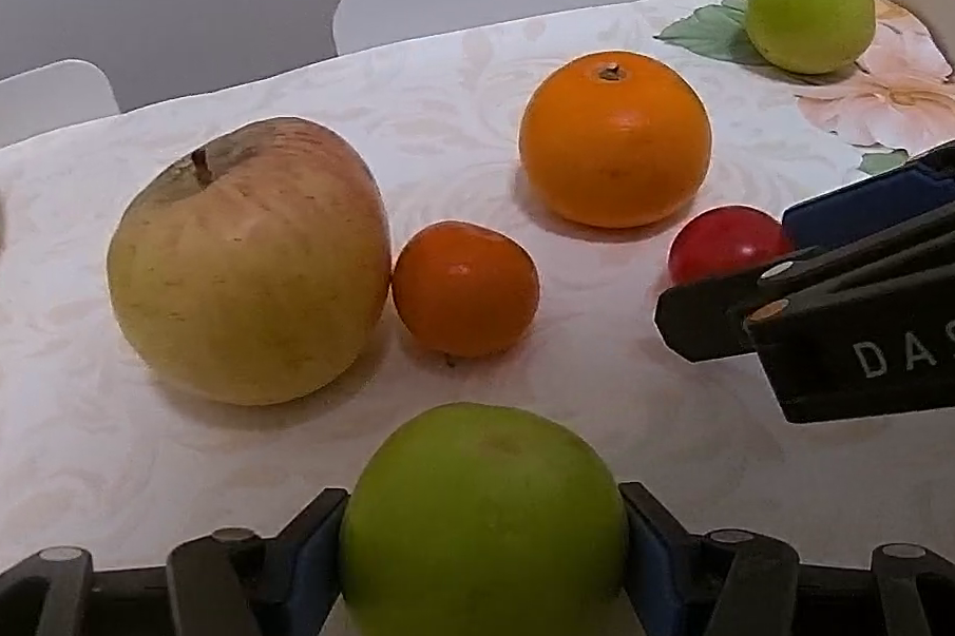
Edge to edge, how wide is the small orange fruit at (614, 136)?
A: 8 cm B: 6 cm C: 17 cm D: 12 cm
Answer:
B
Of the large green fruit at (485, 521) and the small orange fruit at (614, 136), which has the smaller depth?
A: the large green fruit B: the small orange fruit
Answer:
A
